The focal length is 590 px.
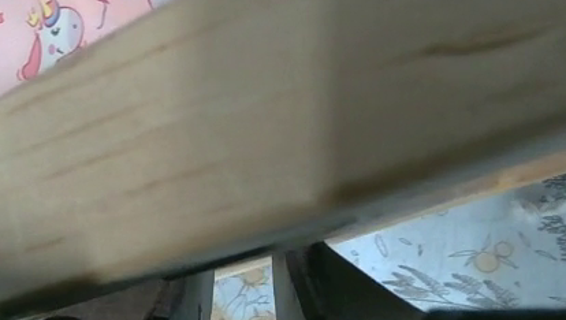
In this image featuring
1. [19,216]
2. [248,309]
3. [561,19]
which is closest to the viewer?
[561,19]

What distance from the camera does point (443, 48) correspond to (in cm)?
6.1

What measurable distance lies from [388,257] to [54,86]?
0.911 feet

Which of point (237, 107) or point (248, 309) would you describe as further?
point (248, 309)

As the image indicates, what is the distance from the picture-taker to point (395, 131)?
6.3 cm

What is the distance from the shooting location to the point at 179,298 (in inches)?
3.50

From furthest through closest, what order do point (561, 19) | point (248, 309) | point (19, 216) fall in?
point (248, 309) → point (19, 216) → point (561, 19)

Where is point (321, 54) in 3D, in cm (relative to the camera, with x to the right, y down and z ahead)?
(0.4, -1.2, 6.6)

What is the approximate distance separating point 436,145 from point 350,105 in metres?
0.010

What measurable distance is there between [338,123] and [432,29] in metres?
0.014

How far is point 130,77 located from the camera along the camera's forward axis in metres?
0.076

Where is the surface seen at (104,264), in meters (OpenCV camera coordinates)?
(-0.024, 0.014, 0.078)

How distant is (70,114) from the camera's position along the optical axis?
8.0 cm

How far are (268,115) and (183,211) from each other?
1.6 cm

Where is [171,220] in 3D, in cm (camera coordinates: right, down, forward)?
(-1.4, 0.8, 7.4)

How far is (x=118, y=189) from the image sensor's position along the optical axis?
0.251 feet

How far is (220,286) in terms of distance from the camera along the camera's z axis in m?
0.380

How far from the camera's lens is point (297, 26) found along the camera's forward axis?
0.067m

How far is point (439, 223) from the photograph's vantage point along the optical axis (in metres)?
0.325

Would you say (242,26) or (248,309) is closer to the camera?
(242,26)

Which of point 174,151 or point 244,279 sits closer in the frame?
point 174,151
